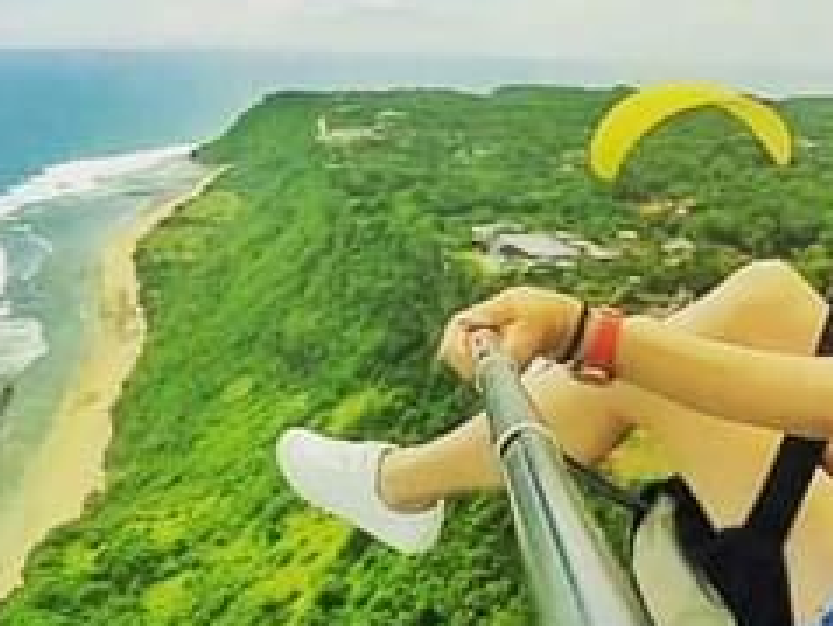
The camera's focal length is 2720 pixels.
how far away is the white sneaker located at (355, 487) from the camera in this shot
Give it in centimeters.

approx. 351.9 cm

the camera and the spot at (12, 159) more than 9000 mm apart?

no

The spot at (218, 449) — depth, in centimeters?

approx. 392.9 cm

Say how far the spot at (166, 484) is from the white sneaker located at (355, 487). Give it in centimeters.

approx. 49.1 cm

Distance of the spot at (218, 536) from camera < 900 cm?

yes

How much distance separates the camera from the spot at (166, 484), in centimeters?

approx. 391.1 cm

